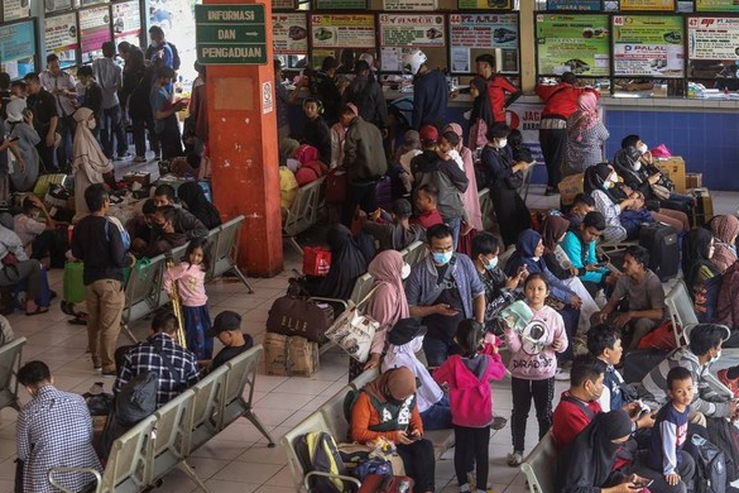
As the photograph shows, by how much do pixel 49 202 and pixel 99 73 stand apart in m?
4.77

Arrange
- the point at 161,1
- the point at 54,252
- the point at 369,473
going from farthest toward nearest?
1. the point at 161,1
2. the point at 54,252
3. the point at 369,473

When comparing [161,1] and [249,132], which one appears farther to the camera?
[161,1]

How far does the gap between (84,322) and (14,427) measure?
2653mm

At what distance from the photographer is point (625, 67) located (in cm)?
1942

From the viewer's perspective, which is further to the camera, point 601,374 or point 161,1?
point 161,1

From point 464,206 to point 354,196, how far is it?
1.79 m

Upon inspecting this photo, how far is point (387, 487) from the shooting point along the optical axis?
29.8 ft

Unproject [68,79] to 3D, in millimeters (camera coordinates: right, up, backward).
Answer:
(-4238, 2360, -21509)

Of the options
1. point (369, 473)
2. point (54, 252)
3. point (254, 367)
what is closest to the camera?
point (369, 473)

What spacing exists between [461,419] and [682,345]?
2.44m

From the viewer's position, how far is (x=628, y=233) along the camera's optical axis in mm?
15197

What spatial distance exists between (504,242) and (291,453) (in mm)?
7577

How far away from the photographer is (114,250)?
12.9 meters

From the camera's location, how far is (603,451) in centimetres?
898

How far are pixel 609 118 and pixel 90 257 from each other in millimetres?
8496

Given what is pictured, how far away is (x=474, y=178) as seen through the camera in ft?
52.9

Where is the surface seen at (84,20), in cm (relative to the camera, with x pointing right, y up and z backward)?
(-444, 351, -2373)

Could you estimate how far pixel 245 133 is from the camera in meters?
15.8

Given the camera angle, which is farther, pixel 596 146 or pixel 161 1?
pixel 161 1

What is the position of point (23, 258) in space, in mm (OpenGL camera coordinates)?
(-3430, -119, -15120)

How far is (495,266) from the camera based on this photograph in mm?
12385

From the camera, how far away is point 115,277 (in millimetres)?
13121
